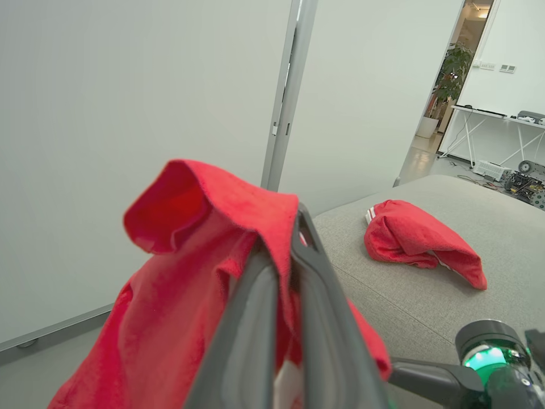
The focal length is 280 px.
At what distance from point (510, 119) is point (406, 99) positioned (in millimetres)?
2872

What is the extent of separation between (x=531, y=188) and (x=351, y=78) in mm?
2737

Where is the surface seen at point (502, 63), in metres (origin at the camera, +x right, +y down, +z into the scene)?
(2.726, -1.674, 3.054)

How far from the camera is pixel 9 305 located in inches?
19.20

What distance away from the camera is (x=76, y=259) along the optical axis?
0.536 metres

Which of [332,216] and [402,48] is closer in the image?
[332,216]

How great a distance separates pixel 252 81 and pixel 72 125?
14.67 inches

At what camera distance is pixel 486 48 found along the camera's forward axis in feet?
10.407

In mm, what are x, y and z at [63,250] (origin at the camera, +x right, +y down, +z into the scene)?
(-383, 85, 511)

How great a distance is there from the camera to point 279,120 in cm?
75.2

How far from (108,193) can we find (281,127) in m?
0.458

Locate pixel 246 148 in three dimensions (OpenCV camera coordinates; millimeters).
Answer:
(-66, -145, 710)

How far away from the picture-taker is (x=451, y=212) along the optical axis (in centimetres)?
74.7

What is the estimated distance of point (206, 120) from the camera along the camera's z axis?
1.959ft

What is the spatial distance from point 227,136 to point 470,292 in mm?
566

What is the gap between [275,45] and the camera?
62.9 cm

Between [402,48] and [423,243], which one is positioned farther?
[402,48]

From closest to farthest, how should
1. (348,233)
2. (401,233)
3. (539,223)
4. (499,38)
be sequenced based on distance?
(401,233)
(348,233)
(539,223)
(499,38)

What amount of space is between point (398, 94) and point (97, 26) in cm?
110.0

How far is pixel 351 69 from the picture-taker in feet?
2.812

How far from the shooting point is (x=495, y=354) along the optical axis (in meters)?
0.166

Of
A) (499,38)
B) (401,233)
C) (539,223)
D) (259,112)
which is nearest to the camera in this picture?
(401,233)

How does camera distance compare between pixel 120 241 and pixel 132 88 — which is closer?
pixel 132 88
